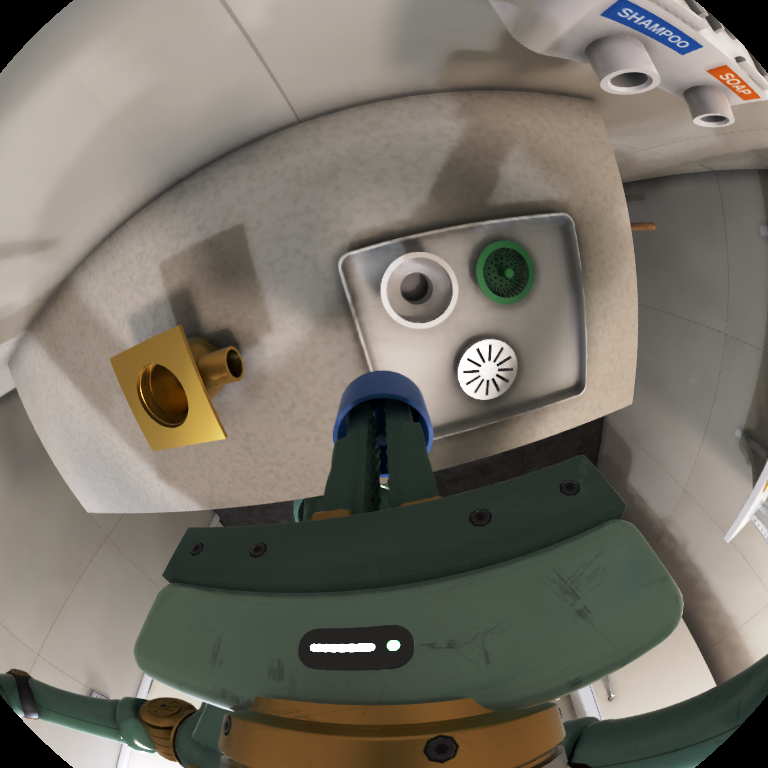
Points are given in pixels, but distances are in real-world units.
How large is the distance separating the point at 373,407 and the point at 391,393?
35 millimetres

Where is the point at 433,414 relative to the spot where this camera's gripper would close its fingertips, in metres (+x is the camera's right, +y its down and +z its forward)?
(0.050, 0.013, 0.142)

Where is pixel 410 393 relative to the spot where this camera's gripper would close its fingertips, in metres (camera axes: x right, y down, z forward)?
(0.013, -0.013, -0.017)

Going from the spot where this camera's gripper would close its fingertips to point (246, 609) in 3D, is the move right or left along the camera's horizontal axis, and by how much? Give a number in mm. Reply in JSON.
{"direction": "left", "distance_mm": 26}

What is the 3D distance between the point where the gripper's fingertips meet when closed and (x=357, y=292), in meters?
0.136

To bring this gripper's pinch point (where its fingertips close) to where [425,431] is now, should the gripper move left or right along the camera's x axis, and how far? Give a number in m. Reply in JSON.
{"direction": "right", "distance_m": 0.021}

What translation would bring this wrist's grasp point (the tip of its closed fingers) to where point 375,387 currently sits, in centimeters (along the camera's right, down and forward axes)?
(-0.3, -1.6, -2.0)

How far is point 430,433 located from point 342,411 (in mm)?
41

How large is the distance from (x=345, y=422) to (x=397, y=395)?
0.047m

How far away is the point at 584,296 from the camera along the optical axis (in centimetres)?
23.4

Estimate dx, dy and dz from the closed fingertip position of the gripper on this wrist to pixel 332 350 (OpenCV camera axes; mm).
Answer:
(-46, -48, 118)

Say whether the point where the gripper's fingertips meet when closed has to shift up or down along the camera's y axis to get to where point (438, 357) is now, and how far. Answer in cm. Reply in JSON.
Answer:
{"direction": "up", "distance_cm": 4.2}

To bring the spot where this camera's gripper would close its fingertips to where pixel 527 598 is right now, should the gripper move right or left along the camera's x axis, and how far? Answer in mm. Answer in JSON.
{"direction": "right", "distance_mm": 23}

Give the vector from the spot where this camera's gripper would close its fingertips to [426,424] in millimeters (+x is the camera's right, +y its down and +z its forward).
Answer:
(21, 2, -10)

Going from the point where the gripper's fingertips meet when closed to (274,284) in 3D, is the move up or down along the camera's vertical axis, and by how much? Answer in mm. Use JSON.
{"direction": "up", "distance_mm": 106}

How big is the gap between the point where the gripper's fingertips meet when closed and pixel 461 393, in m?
0.155

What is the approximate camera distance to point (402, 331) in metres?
0.261

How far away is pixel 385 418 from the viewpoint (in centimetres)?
13.2

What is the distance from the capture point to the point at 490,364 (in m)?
0.263

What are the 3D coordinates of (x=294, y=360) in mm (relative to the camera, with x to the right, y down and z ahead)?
(-85, -22, 273)
